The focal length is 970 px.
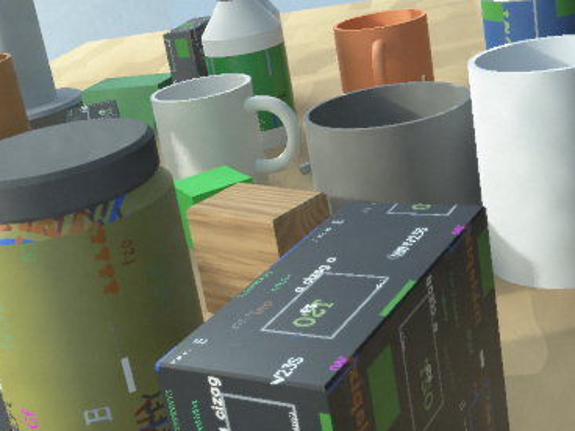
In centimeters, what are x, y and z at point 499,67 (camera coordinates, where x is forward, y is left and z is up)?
(48.8, -10.5, 7.4)

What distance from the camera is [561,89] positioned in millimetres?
427

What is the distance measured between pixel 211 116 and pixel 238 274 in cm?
18.9

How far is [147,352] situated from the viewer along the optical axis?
0.329 meters

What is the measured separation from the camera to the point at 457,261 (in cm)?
30.1

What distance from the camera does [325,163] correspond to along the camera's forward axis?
1.661 feet

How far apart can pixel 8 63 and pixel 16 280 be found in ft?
1.544

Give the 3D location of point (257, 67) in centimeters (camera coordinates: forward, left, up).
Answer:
(74.4, 2.4, 11.4)

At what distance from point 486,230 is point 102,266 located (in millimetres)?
127

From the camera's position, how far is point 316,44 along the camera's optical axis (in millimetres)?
1151

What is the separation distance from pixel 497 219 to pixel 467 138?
5.5 centimetres

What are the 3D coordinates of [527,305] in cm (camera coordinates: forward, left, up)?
(45.1, -11.0, -4.1)

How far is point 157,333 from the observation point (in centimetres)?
33.0

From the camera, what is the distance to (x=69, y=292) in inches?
12.30

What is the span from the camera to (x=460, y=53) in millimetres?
968

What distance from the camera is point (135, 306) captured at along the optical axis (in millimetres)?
323
